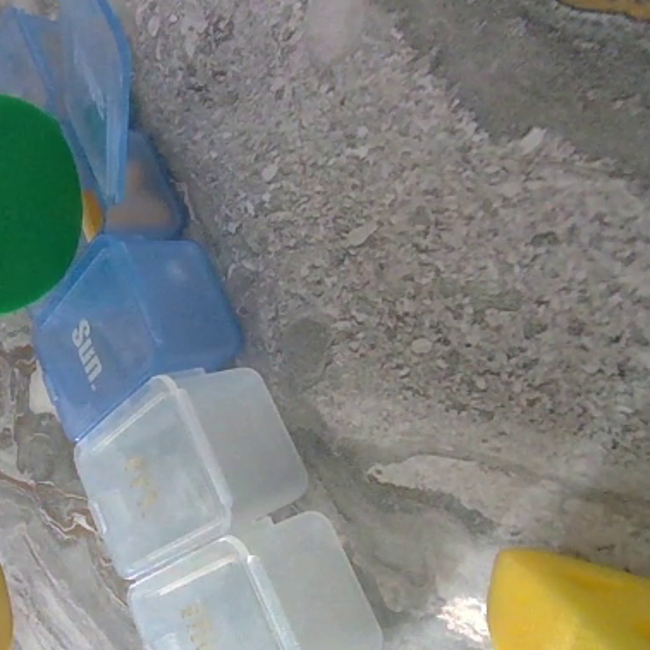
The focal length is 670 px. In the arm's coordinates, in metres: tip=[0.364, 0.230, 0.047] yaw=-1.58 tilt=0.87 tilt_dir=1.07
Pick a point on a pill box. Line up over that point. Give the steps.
Pill box: at (179, 453)
Spot straight below the gripper: (373, 530)
Error right in the picture ≈ -0.022 m
Error up in the picture ≈ 0.014 m
Picture right, in the arm's axes = (cos(yaw), sin(yaw)) = (cos(-1.58), sin(-1.58)) = (-0.009, -1.000)
Picture up, in the arm's axes = (-sin(yaw), cos(yaw)) = (1.000, -0.009)
Move = error right × picture right + error up × picture up = -0.022 × (-0.009, -1.000) + 0.014 × (1.000, -0.009) = (0.014, 0.022) m
Goal = tip + move = (0.364, 0.230) + (0.014, 0.022) = (0.378, 0.252) m
Length of the move = √(0.014² + 0.022²) = 0.026 m
Lined up before the move (within 0.02 m)? 0.026 ≥ 0.02, so no
